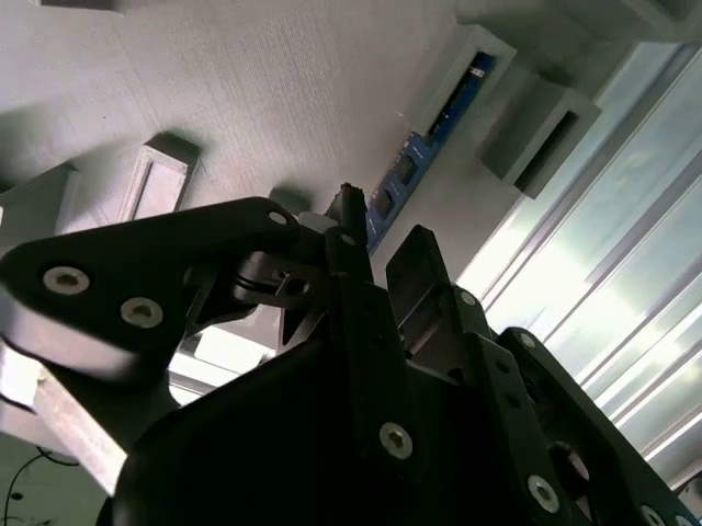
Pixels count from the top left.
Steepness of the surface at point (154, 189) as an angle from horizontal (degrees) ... 4°
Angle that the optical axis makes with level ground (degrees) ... 60°
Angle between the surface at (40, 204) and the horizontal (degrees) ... 89°
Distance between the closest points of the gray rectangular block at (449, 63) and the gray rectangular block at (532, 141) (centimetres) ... 2.0 cm
